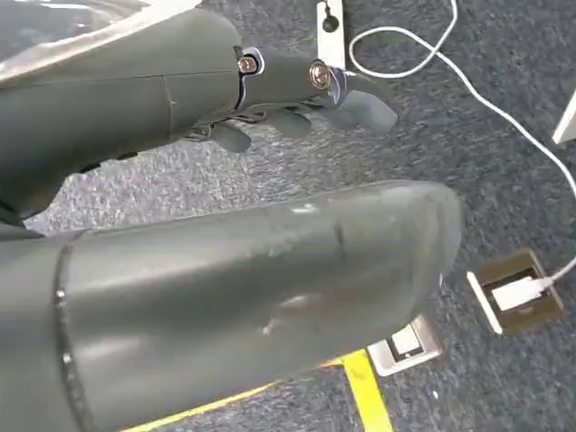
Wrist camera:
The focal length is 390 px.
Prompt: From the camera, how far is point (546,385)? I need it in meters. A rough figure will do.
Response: about 0.62 m

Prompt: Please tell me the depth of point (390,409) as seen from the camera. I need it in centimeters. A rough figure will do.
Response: about 65 cm

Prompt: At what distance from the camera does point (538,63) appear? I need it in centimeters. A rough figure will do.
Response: about 78 cm

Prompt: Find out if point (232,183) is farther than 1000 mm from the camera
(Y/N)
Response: N

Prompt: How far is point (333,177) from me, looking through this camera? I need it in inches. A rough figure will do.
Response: about 31 in

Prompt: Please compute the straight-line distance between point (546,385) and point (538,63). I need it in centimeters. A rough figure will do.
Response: about 61 cm

